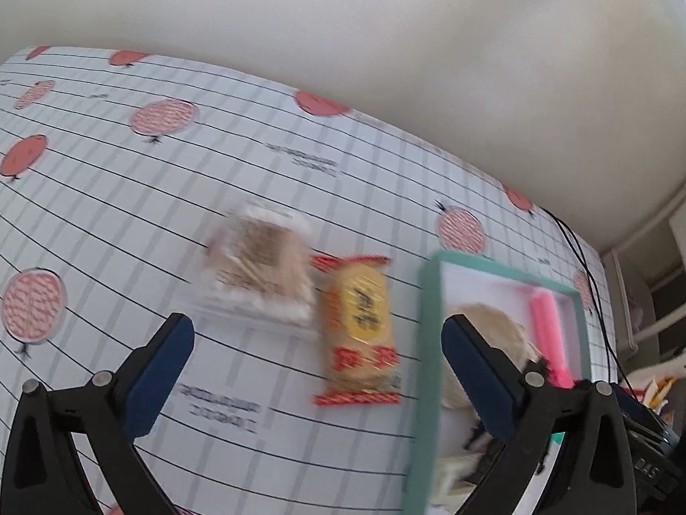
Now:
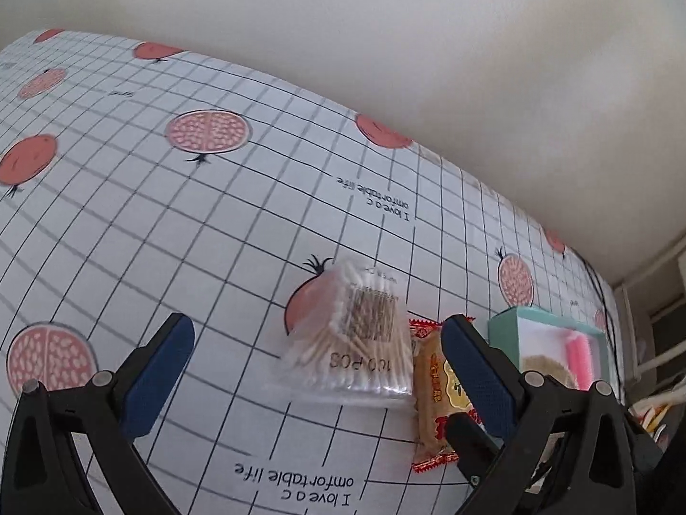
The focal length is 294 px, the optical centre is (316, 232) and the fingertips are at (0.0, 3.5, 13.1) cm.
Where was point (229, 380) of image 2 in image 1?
[155, 302]
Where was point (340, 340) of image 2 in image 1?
[231, 261]
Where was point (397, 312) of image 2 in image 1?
[292, 244]
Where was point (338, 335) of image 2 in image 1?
[229, 257]
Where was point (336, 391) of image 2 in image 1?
[235, 310]
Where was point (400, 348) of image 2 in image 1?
[296, 277]
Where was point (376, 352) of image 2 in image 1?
[267, 275]
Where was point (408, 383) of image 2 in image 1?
[306, 311]
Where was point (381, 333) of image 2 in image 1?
[272, 259]
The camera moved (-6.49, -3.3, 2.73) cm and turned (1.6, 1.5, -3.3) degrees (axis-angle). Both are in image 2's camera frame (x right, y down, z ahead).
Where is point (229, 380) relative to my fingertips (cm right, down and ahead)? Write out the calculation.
Same point in image 1: (155, 302)
Lens distortion: too large to triangulate
Estimated depth ≈ 13.5 cm
Right of the camera ≈ -4.6 cm
Down from the camera ≈ 7.7 cm
From the fingertips = (right, down, depth) - fingertips = (-4.6, 7.7, 13.5) - (0.0, 3.5, 13.1) = (-4.6, 4.2, 0.4) cm
Between the fingers? no
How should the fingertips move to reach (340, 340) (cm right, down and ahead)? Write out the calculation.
Same point in image 1: (231, 261)
Lens distortion: small
With the camera's turn undone = (231, 261) rotated by (-1.6, -1.5, 3.3) degrees = (221, 264)
Shift in x = 221 - 340 = -119 px
Pixels from centre = 221 - 316 = -95 px
Depth = (focal length · move right - pixels from centre · move ahead) / shift = (294 · (-6.49) - (-95) · 2.73) / (-119) = (-1908.06 - (-259.35)) / (-119) = -1648.71 / (-119) = 13.9 cm
Right of the camera ≈ 1.2 cm
Down from the camera ≈ 5.4 cm
From the fingertips = (right, down, depth) - fingertips = (1.2, 5.4, 13.9) - (0.0, 3.5, 13.1) = (1.2, 1.9, 0.8) cm
Between the fingers? no
